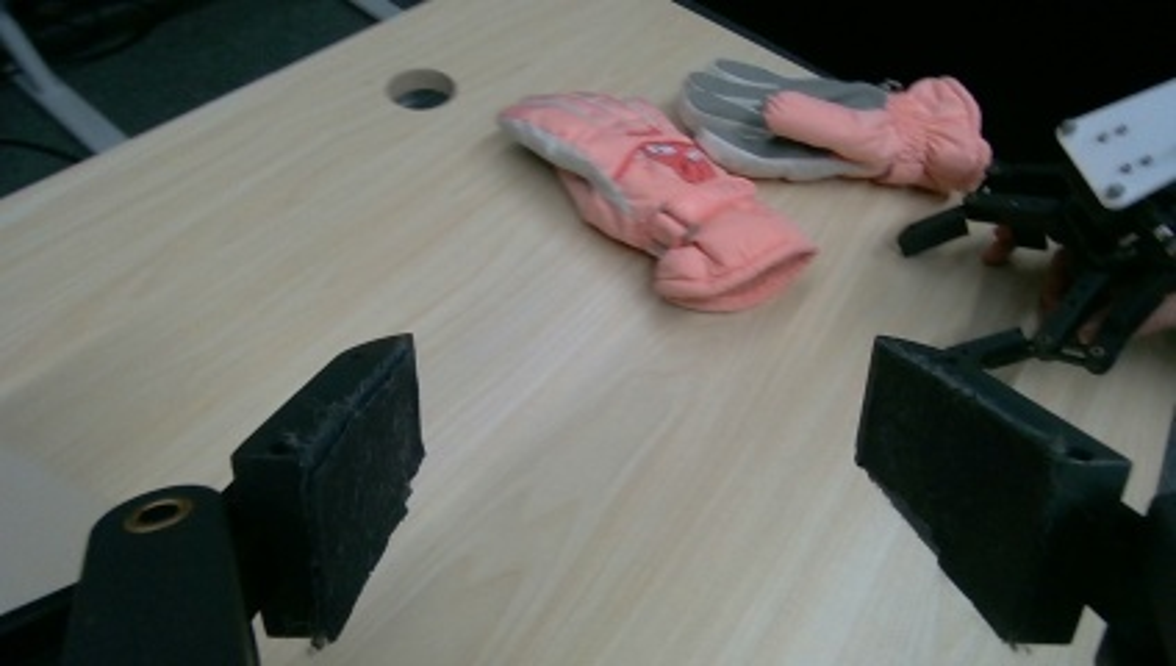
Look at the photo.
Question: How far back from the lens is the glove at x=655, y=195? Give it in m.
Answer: The range from the camera to the glove at x=655, y=195 is 0.342 m.

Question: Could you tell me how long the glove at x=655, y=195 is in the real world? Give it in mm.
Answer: Based on the photo, the length of the glove at x=655, y=195 is estimated at 178 mm.

